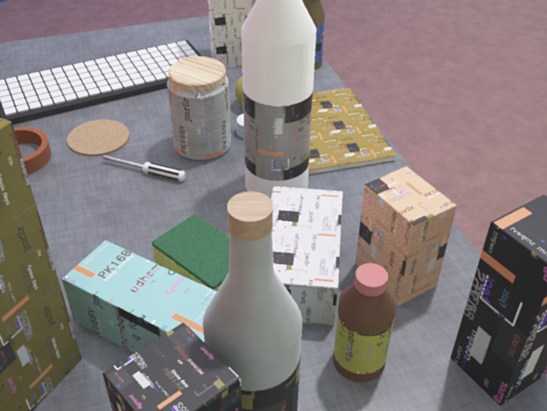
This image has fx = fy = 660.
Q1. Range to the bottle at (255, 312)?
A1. About 46.4 cm

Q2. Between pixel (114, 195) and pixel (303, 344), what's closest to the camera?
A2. Pixel (303, 344)

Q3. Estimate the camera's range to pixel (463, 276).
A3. About 79.5 cm

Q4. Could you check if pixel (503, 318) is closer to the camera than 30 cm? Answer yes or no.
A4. No

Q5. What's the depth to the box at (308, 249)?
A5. About 73.9 cm

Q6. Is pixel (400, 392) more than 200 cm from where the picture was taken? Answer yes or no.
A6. No

